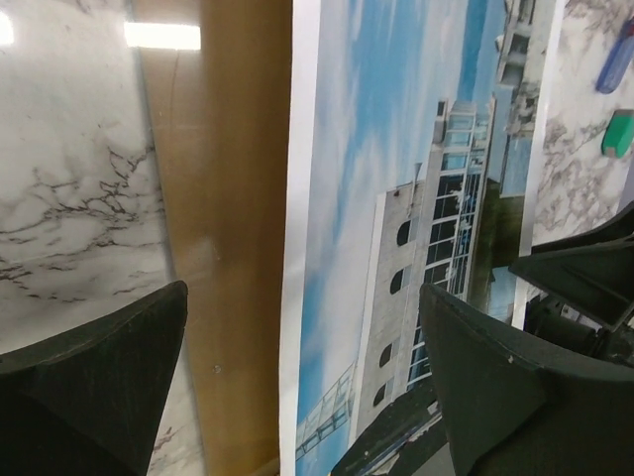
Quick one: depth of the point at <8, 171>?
About 12.7 centimeters.
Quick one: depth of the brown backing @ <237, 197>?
About 18.4 centimeters.
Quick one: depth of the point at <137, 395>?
About 10.7 centimeters.
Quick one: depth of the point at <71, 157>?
About 13.7 centimeters.
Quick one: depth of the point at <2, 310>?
About 13.7 centimeters.
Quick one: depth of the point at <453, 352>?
About 11.0 centimeters.
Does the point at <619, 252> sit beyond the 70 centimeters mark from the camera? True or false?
false
